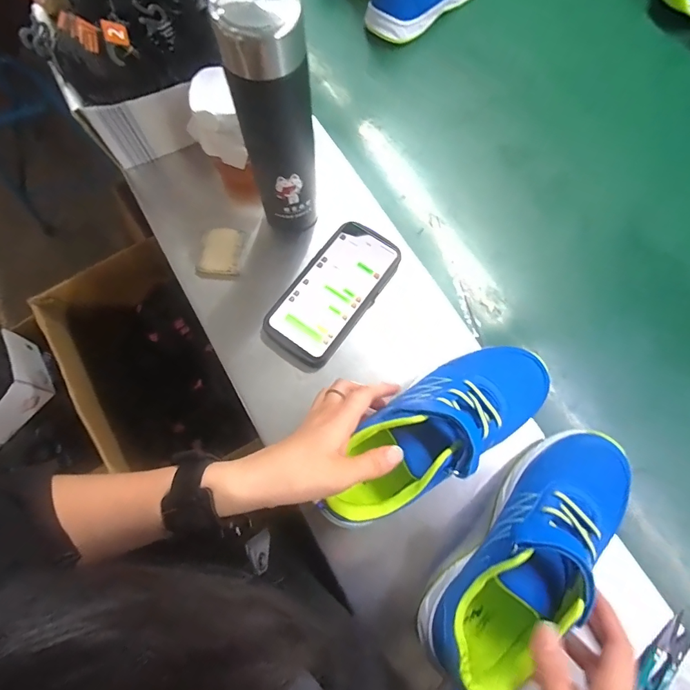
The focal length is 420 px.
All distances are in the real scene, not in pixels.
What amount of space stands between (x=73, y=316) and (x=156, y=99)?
513 mm

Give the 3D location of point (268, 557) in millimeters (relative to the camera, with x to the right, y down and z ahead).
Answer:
(-59, 163, 318)

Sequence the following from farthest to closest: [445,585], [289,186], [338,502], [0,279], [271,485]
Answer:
[0,279] > [289,186] > [445,585] > [338,502] > [271,485]

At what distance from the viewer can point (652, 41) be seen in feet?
1.879

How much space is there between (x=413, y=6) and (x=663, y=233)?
1.403 ft

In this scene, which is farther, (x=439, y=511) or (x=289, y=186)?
(x=439, y=511)

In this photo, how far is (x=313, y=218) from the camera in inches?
18.90

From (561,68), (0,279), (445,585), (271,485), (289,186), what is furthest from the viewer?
(0,279)

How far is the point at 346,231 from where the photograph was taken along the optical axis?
1.519 feet

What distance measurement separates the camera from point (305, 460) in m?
0.293

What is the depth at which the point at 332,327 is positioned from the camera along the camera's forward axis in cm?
42.9

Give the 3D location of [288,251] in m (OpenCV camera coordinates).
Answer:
(-0.071, -0.117, 0.520)

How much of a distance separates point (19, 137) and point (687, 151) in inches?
53.56

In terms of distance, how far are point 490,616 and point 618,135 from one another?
562 millimetres

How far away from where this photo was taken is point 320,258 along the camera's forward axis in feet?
1.490

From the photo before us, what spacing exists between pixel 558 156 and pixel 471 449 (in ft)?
1.360

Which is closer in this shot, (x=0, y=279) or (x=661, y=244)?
(x=661, y=244)

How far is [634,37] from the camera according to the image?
1.863ft

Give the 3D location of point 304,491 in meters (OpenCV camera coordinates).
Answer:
(-0.028, 0.100, 0.284)

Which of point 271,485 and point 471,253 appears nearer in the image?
point 271,485

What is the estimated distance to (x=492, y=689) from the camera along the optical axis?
11.15 inches

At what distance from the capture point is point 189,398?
31.46 inches

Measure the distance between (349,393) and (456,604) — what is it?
18.1cm
